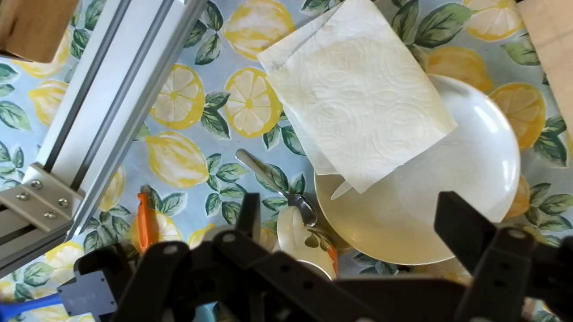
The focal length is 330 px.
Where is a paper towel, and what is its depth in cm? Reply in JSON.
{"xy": [358, 93], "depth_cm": 34.5}
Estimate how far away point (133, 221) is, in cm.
45.9
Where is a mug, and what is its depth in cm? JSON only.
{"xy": [309, 246], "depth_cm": 35.4}
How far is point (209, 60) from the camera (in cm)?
39.3
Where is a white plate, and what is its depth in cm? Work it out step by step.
Pixel: (474, 187)
Endpoints: (350, 244), (503, 115)
Apparent span = √((503 - 350)² + (244 - 115)²) = 200 px
Physical span ≈ 21.3 cm
Distance = focal length · physical span / apparent span = 330 · 21.3 / 200 = 35.1 cm
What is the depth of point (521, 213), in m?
0.38
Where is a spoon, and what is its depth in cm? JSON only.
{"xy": [269, 176], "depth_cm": 41.3}
